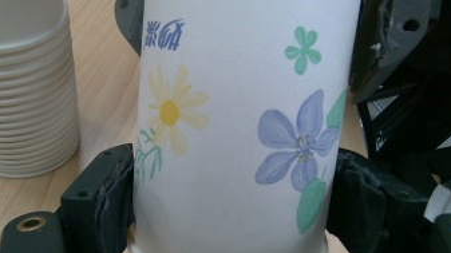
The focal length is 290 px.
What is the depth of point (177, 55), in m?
0.068
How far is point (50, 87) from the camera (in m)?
0.145
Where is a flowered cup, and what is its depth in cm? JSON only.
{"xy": [246, 62], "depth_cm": 6.3}
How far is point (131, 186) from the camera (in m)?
0.091
